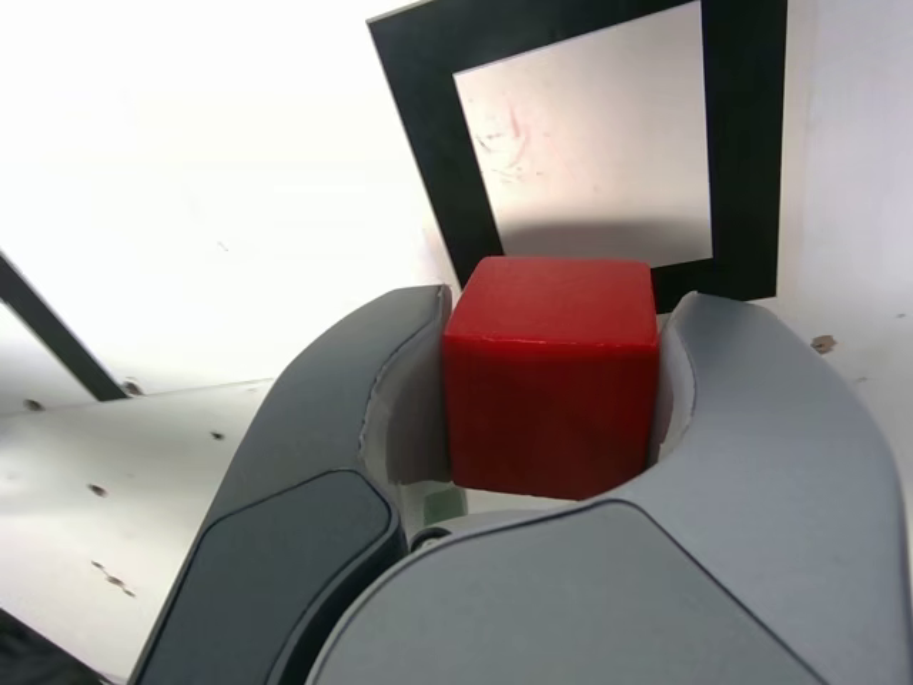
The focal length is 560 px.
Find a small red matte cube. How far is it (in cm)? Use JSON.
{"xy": [549, 338], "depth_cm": 10.2}
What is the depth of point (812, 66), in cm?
13.3
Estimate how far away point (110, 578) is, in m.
0.39
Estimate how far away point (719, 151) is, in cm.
14.8
